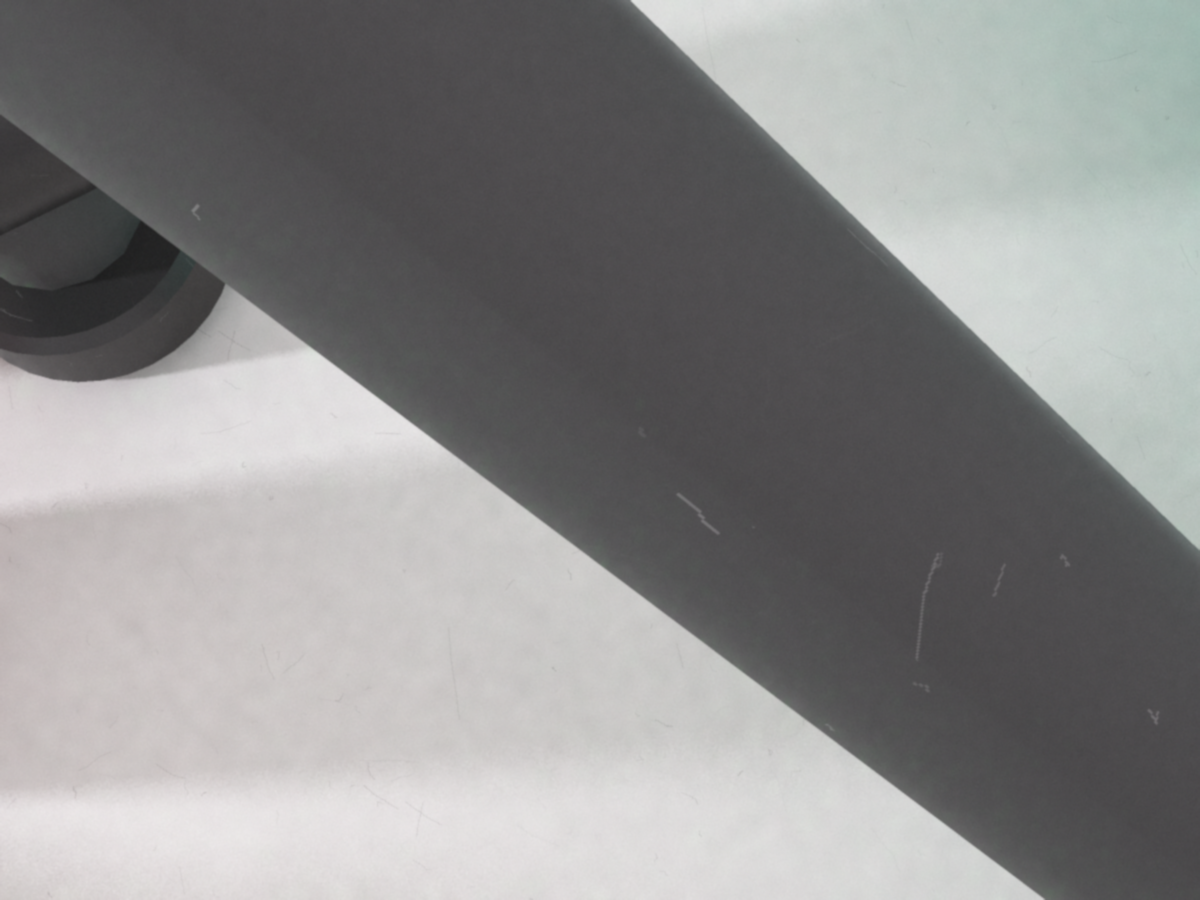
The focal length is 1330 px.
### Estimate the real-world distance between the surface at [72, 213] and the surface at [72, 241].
approx 0.012 metres

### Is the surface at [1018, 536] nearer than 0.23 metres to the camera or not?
yes

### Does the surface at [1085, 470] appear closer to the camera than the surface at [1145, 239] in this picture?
yes

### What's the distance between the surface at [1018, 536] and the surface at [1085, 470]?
0.017 metres

